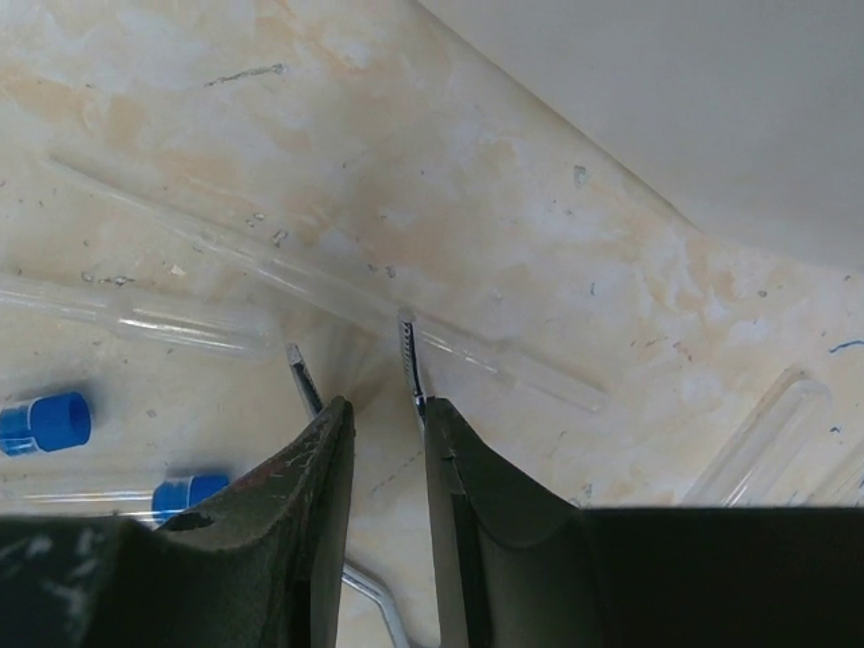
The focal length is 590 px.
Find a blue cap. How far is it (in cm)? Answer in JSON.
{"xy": [46, 425], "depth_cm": 12.9}
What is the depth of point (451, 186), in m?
0.145
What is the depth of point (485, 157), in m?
0.144
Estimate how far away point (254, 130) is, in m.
0.134
